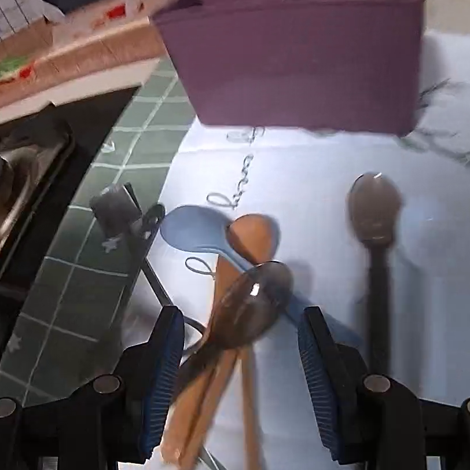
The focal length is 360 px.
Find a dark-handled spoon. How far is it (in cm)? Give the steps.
Location: (257, 297)
Edges: (213, 315), (248, 344)
Size in pixels = sqrt((248 - 213)^2 + (344 - 315)^2) = 45 px
True size ≈ 2.5 cm
Depth = focal length * true size / size in pixels = 360 * 2.5 / 45 = 20.0 cm
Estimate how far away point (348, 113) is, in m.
0.233
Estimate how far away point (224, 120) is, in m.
0.280
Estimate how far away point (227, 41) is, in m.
0.213
